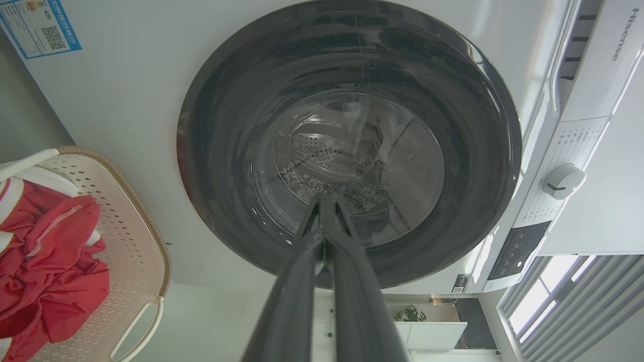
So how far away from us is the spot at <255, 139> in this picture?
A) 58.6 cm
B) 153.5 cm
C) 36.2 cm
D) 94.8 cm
C) 36.2 cm
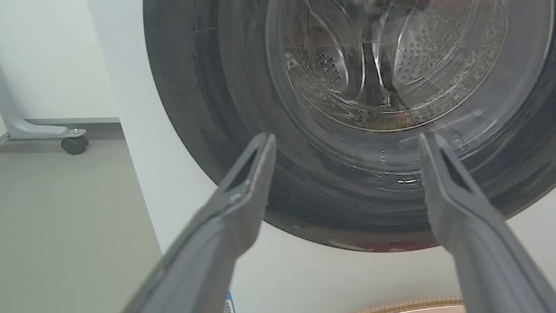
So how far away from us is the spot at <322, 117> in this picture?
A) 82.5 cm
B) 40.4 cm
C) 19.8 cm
B) 40.4 cm
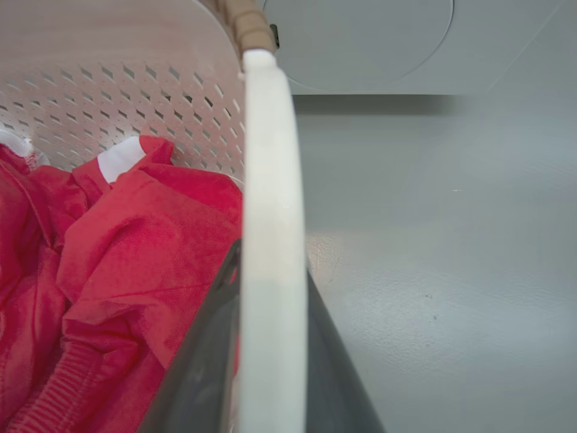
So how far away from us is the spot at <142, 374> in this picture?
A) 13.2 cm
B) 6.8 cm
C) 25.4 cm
A) 13.2 cm
